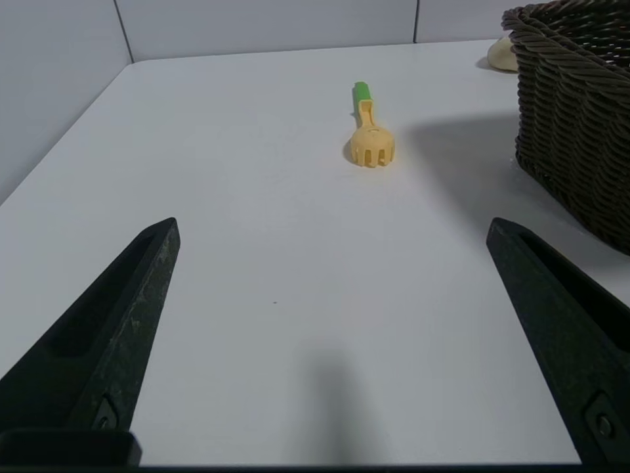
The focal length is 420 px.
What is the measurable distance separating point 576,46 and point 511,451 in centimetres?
22.1

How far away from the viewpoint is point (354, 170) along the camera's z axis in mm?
359

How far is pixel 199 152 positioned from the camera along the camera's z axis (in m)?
0.392

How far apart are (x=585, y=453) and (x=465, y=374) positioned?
14.3 centimetres

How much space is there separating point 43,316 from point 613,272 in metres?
0.355

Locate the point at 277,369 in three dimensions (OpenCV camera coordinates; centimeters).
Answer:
(-2.0, 7.1, 22.6)

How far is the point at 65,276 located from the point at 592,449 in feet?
0.976

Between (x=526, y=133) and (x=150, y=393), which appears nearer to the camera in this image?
(x=150, y=393)

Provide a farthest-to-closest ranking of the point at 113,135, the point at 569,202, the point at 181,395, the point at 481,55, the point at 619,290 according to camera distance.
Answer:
the point at 481,55 > the point at 113,135 > the point at 569,202 > the point at 619,290 > the point at 181,395

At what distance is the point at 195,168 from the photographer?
371 mm

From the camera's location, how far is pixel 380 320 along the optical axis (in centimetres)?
24.7

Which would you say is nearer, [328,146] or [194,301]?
[194,301]

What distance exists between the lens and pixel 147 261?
3.80 inches

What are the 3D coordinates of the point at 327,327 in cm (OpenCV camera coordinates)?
(0.7, 5.2, 24.5)

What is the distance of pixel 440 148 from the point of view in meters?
0.381

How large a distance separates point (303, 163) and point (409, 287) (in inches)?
6.19

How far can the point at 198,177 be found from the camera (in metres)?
0.360

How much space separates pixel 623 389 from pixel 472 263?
210 millimetres

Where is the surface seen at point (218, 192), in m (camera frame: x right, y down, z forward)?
(-0.079, -0.036, 0.342)

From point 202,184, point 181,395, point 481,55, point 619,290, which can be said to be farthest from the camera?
point 481,55

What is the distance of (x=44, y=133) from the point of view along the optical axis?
0.417 m

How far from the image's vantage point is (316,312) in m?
0.253

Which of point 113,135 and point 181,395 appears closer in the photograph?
point 181,395
